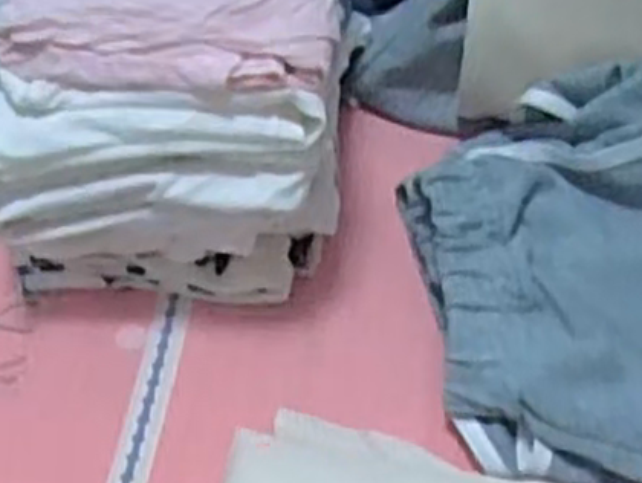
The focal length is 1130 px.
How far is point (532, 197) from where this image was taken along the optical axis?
0.709 meters

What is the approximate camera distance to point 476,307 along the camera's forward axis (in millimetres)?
649

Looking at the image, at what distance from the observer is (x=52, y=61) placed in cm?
61.4

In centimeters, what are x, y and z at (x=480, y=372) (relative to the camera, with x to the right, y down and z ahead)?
(8.6, 7.1, 62.3)

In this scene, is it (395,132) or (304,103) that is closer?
(304,103)

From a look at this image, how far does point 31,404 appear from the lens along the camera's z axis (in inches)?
25.87

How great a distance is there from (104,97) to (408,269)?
8.87 inches

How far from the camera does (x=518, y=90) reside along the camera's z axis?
28.49 inches

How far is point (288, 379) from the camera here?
67.2 centimetres

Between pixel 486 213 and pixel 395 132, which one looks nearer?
pixel 486 213

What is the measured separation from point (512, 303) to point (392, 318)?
0.256 ft

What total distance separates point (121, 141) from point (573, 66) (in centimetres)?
29.1

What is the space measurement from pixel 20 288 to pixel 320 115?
0.231 m

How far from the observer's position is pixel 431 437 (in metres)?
0.646

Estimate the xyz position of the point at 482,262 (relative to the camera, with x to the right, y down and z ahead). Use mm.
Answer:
(94, 12, 671)

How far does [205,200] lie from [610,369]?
24.1 centimetres

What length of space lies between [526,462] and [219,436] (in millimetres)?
172

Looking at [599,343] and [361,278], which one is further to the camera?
[361,278]

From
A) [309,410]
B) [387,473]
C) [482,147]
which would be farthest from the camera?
[482,147]

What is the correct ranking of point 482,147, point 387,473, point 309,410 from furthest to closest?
point 482,147 > point 309,410 > point 387,473

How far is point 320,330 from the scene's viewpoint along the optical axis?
69.2 cm

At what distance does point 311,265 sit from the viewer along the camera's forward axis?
2.352 ft

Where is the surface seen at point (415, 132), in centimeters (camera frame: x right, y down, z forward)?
(6.4, -7.5, 78.3)
